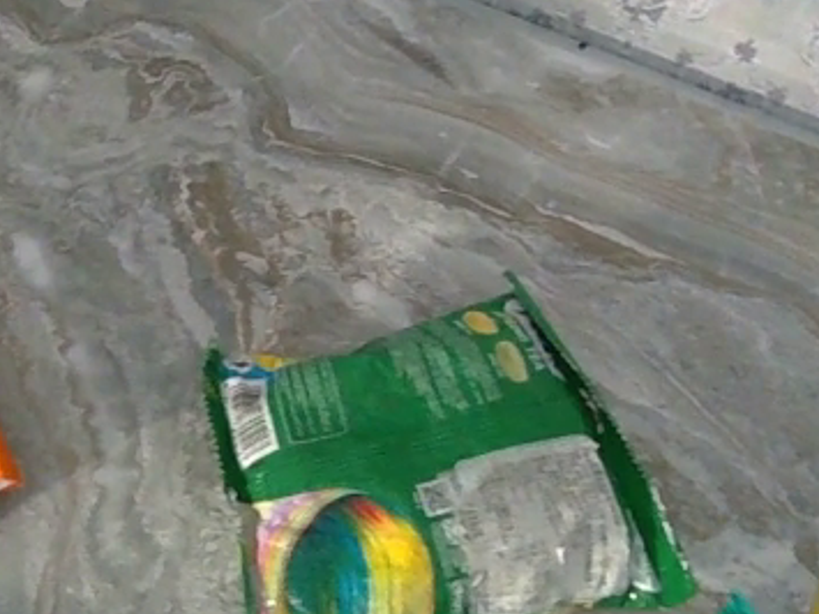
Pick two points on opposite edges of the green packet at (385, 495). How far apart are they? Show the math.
True size ≈ 14.1 cm
Edge pixels: (246, 540), (613, 422)
Apparent size = sqrt((613 - 246)^2 + (540 - 422)^2) = 386 px
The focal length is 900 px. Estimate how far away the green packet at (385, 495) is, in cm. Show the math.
Depth = focal length * true size / apparent size = 900 * 14.1 / 386 = 32.9 cm
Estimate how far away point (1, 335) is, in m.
0.37
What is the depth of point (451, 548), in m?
0.29
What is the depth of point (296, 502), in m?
0.29
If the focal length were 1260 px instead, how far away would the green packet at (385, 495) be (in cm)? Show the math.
Depth = focal length * true size / apparent size = 1260 * 14.1 / 386 = 46.0 cm
